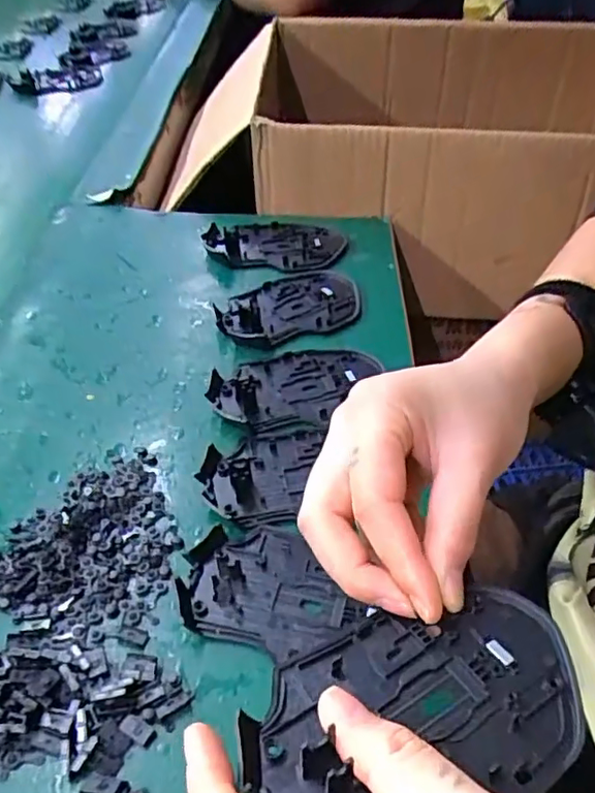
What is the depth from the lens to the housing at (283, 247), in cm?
51.2
